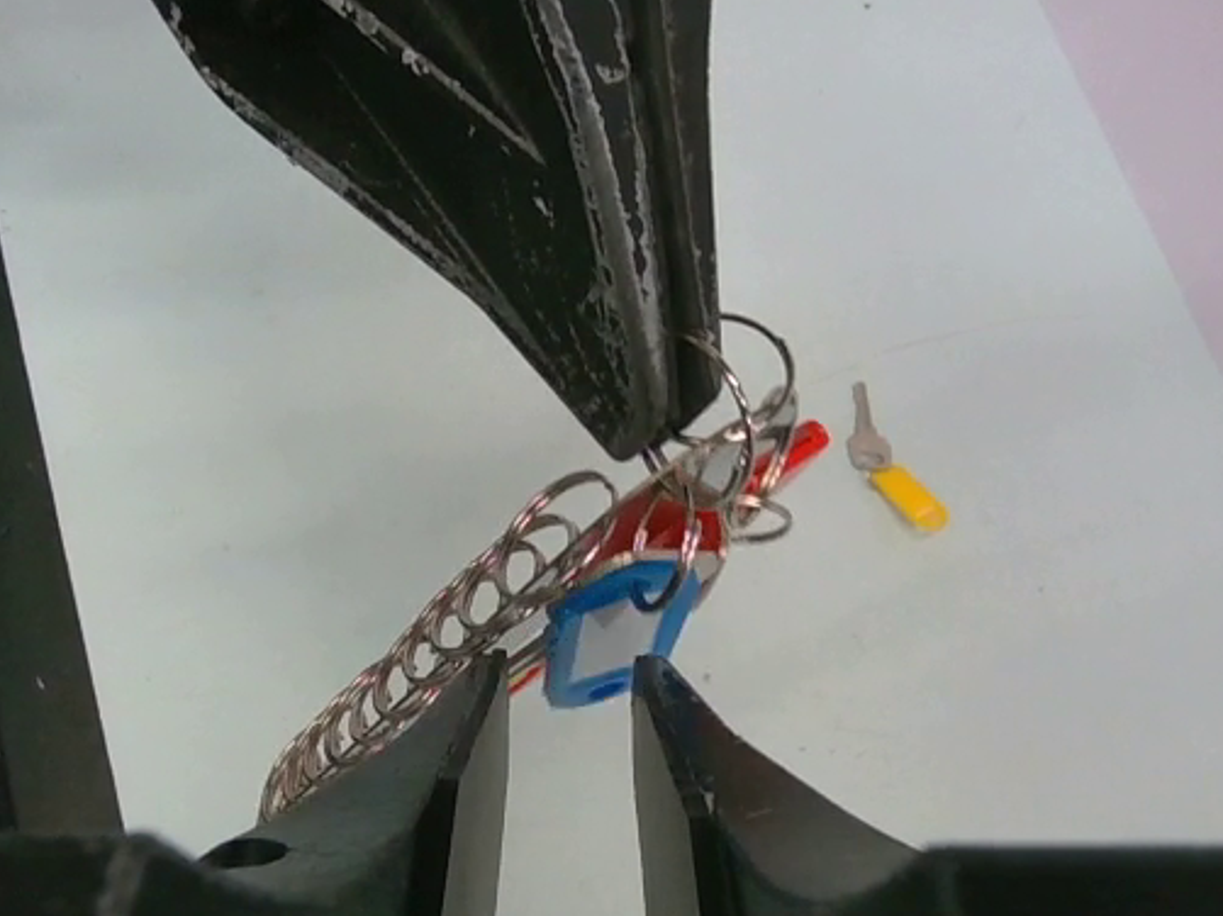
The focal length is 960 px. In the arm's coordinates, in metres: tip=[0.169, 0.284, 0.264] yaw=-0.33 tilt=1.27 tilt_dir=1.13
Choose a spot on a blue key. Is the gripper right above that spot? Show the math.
Blue key: at (615, 639)
Where the gripper would land: (568, 673)
Offset right in the picture ~ 0.005 m
Offset up in the picture ~ 0.004 m
Picture right, in the arm's axes = (cos(yaw), sin(yaw)) = (cos(-0.33), sin(-0.33)) = (0.946, -0.324)
Picture up, in the arm's axes = (-sin(yaw), cos(yaw)) = (0.324, 0.946)
Move = offset right * picture right + offset up * picture up = 0.005 * (0.946, -0.324) + 0.004 * (0.324, 0.946) = (0.006, 0.002) m
Goal = tip + move = (0.169, 0.284) + (0.006, 0.002) = (0.175, 0.286) m
Distance to move = sqrt(0.006**2 + 0.002**2) = 0.006 m
Lined up (within 0.02 m)? 0.006 < 0.02, so yes
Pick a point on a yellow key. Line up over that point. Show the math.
Yellow key: at (900, 490)
Where the gripper would land: (568, 673)
Offset right in the picture ~ 0.259 m
Offset up in the picture ~ 0.175 m
Picture right, in the arm's axes = (cos(yaw), sin(yaw)) = (cos(-0.33), sin(-0.33)) = (0.946, -0.324)
Picture up, in the arm's axes = (-sin(yaw), cos(yaw)) = (0.324, 0.946)
Move = offset right * picture right + offset up * picture up = 0.259 * (0.946, -0.324) + 0.175 * (0.324, 0.946) = (0.302, 0.082) m
Goal = tip + move = (0.169, 0.284) + (0.302, 0.082) = (0.471, 0.366) m
Distance to move = sqrt(0.302**2 + 0.082**2) = 0.313 m
Lined up before the move (within 0.02 m)? 0.313 >= 0.02, so no
